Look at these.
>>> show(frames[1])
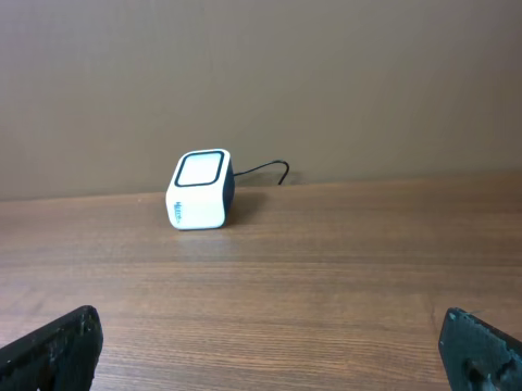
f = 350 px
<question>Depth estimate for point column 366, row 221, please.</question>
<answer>About 48.4 centimetres.</answer>
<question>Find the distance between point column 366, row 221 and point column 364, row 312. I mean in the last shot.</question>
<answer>About 17.3 centimetres.</answer>
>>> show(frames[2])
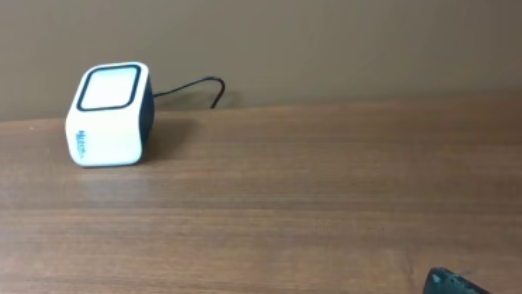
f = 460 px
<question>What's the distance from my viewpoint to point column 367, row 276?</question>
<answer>About 34.9 centimetres.</answer>
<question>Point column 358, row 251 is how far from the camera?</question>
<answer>About 37.2 centimetres.</answer>
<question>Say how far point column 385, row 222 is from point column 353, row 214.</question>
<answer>About 2.7 centimetres.</answer>
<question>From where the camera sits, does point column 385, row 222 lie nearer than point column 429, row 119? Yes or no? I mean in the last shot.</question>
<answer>Yes.</answer>
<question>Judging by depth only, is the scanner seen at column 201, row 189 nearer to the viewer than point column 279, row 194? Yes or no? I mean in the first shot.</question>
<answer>Yes.</answer>
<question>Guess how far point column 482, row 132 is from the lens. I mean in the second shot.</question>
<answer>About 52.0 centimetres.</answer>
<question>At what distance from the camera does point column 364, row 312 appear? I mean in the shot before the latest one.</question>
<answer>About 33.7 centimetres.</answer>
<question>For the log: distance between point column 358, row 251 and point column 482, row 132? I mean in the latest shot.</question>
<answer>About 23.8 centimetres.</answer>
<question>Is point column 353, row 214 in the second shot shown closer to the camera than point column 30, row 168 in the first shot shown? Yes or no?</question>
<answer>Yes.</answer>
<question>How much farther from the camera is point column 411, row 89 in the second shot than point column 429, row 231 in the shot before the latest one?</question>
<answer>19.2 centimetres.</answer>
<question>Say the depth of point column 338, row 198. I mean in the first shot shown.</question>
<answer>About 55.9 centimetres.</answer>
